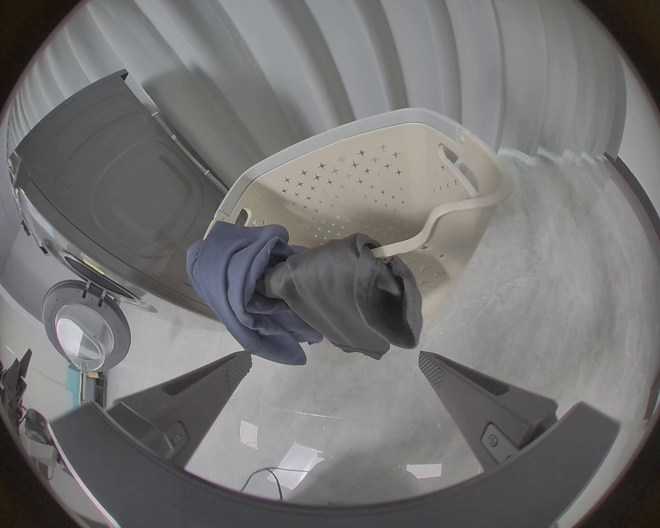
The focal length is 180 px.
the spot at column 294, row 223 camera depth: 17 inches
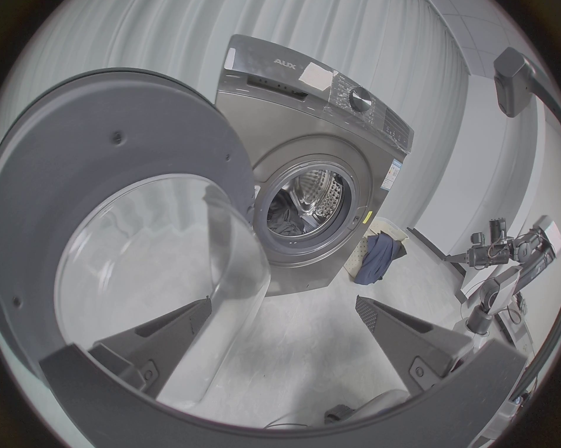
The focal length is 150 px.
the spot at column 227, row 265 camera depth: 12 inches
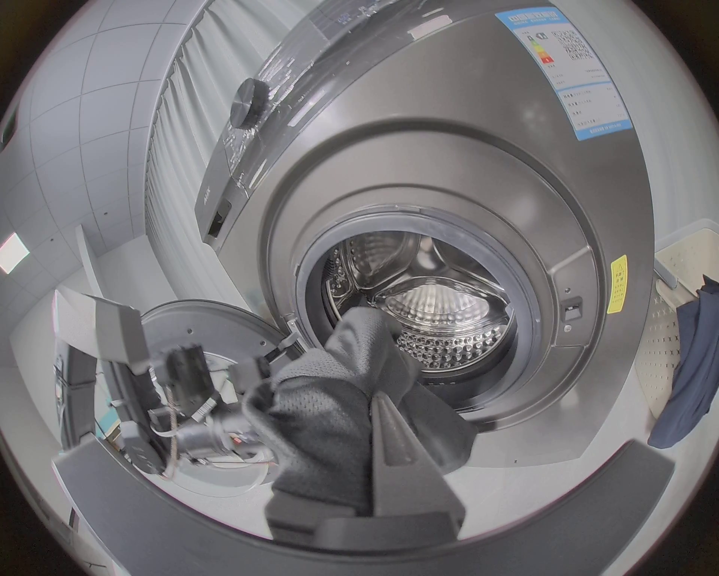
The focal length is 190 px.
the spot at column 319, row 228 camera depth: 8 inches
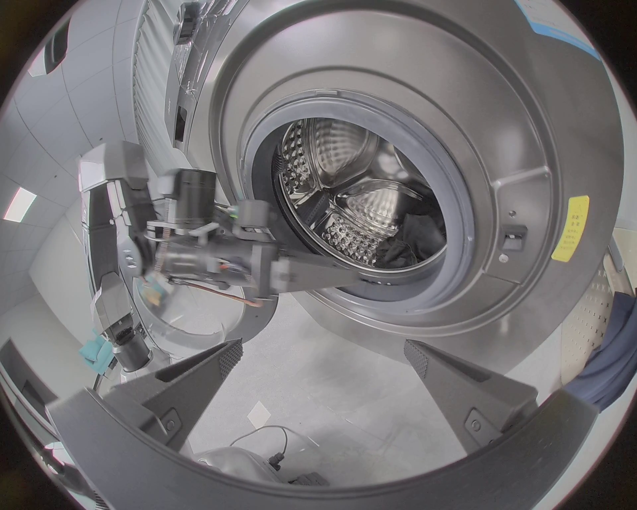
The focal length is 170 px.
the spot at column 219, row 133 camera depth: 8 inches
